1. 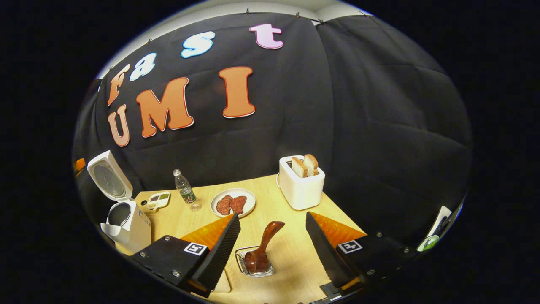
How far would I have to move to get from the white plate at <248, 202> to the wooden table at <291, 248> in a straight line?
Straight line: 291 millimetres.
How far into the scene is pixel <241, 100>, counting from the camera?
607 millimetres or so.
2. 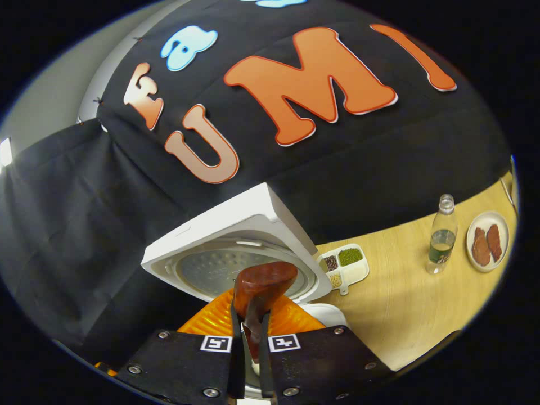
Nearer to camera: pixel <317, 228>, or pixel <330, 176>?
Should be pixel <330, 176>.
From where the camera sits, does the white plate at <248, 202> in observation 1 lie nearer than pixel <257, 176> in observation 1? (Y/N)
Y
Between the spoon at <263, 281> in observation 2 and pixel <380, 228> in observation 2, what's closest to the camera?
The spoon at <263, 281> in observation 2 is closest.
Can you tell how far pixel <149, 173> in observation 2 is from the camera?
Looks like 682 millimetres.
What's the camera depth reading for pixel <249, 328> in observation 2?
89 millimetres, roughly.
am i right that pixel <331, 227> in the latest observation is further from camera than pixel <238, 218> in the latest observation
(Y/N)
Y
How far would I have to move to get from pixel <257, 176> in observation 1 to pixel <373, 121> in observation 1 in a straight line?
approx 727 millimetres
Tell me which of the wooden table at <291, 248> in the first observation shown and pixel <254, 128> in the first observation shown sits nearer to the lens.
Pretty sure it's the wooden table at <291, 248> in the first observation shown.
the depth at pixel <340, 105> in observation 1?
Approximately 667 millimetres.
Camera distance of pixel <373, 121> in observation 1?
Pixel <373, 121> in observation 1 sits about 502 millimetres away.
